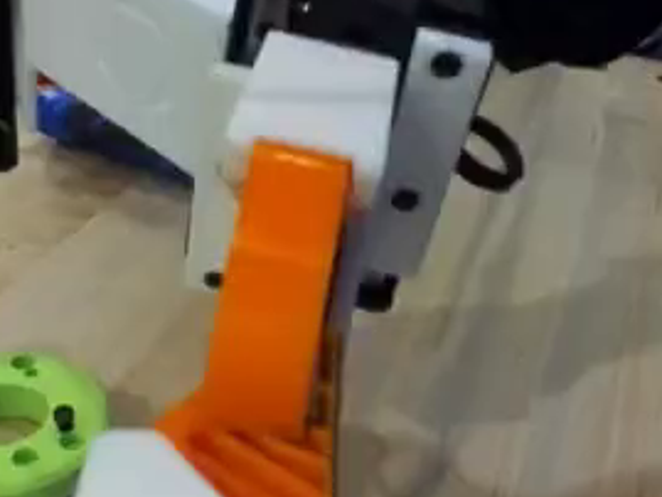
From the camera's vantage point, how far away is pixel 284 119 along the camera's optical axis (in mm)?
180

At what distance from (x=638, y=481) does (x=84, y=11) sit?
0.306 metres

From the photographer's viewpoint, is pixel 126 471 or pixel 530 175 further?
pixel 530 175

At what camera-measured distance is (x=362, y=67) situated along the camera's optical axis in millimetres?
207

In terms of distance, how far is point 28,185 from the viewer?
58.1cm

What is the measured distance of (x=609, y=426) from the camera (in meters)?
0.433

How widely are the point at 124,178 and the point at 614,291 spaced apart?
32.3 centimetres

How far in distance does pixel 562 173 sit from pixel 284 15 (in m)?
0.484

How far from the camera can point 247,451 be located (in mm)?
154

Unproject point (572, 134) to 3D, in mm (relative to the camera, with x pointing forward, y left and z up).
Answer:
(740, -196, 92)

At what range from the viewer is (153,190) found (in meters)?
0.590

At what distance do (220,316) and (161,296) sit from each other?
33.7cm

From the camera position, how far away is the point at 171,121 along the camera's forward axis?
0.271 meters

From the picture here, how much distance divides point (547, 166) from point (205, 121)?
48.7 cm

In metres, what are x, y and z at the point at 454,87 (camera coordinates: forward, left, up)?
(0.221, -0.030, 0.039)

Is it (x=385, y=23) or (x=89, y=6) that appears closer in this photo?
(x=385, y=23)

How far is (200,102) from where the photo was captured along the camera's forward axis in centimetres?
26.1

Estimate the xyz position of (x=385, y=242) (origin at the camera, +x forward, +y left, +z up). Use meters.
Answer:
(0.244, -0.015, 0.001)

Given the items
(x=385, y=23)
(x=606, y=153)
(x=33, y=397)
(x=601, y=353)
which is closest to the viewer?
(x=385, y=23)

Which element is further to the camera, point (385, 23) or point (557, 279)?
point (557, 279)

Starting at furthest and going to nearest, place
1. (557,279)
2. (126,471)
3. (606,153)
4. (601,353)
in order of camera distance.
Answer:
(606,153)
(557,279)
(601,353)
(126,471)

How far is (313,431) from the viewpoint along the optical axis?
0.162m

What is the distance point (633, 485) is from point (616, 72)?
572 mm
